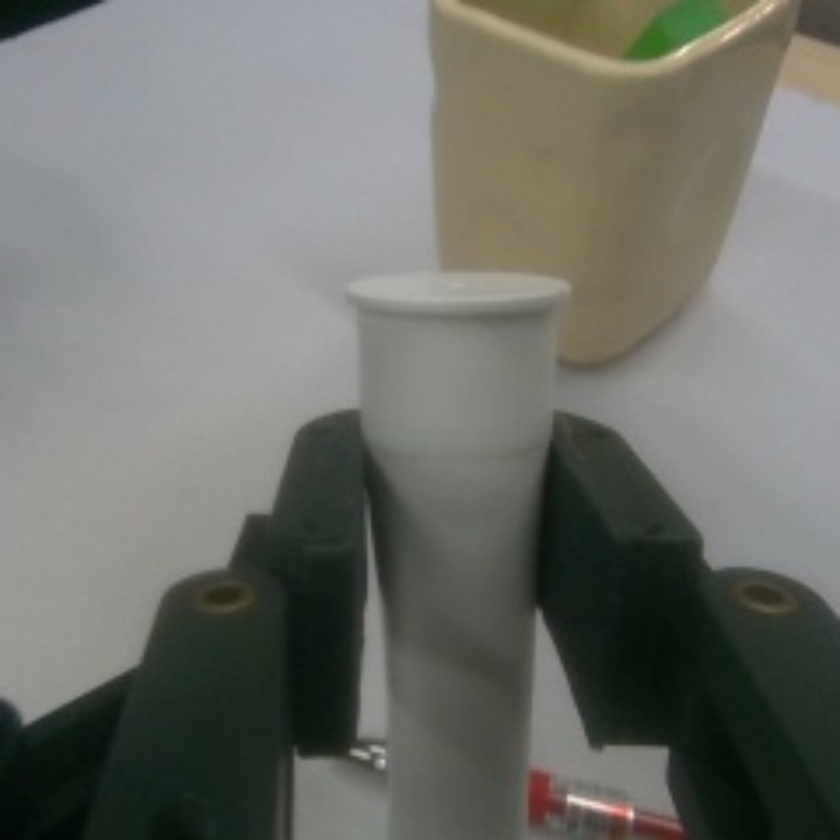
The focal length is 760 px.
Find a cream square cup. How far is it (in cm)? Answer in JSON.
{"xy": [593, 148], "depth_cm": 20.1}
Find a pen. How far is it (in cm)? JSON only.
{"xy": [561, 806], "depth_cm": 17.6}
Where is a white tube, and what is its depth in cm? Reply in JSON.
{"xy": [453, 327], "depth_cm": 7.4}
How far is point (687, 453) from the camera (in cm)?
24.6
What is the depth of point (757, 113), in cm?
22.5
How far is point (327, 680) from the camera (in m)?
0.069
